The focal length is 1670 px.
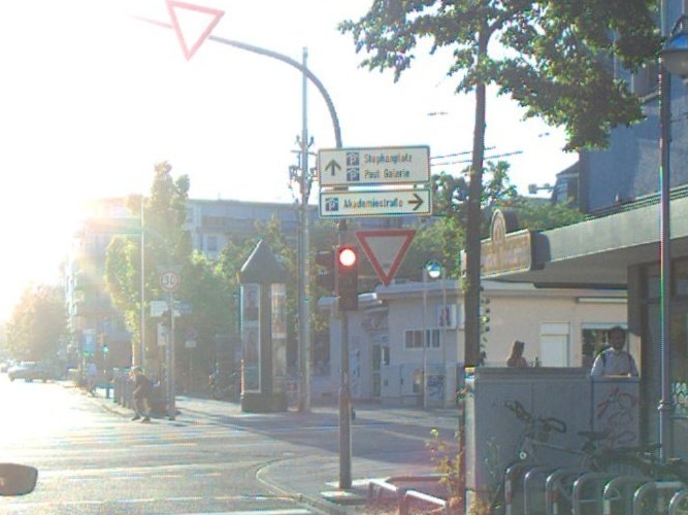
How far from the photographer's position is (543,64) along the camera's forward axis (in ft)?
56.2

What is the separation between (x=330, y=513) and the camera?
18613 millimetres

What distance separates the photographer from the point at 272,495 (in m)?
21.6

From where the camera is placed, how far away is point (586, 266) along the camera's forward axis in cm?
2477

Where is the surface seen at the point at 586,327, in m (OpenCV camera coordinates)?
(8.66, 2.40, 59.90)

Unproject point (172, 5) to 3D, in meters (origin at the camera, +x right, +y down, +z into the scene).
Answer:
(-2.21, -3.09, 21.65)

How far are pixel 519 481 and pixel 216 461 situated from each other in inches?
549

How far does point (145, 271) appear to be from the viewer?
59.9m

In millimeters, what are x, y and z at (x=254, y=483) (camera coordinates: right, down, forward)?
(-1274, 3056, 23480)

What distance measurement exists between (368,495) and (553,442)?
5.32 meters

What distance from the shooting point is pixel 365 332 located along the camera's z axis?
67.5m

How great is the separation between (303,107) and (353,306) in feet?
55.6

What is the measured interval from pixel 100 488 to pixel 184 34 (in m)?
5.86

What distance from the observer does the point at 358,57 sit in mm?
16438

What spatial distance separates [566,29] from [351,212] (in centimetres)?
580

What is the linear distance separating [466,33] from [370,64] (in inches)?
41.7

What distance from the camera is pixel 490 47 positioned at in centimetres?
1728

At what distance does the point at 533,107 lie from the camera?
53.7 feet

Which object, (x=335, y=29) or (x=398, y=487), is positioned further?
(x=398, y=487)
